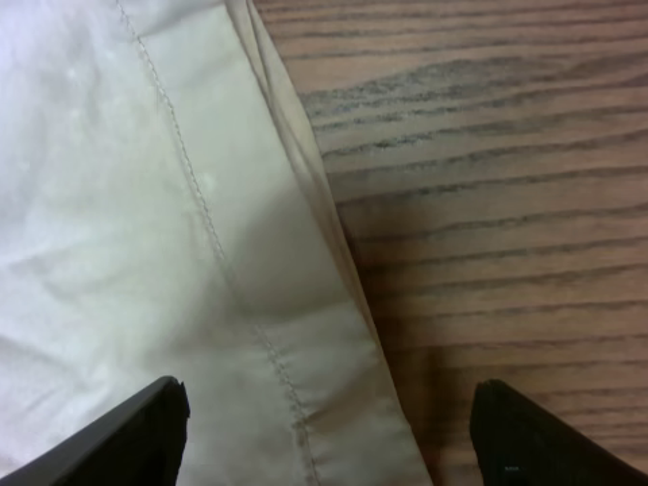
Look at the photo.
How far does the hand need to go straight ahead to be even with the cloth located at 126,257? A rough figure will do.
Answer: around 5 cm
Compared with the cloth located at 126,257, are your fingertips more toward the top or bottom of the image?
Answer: bottom
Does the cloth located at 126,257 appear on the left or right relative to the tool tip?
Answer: left
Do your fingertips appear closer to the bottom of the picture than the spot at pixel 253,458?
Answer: no
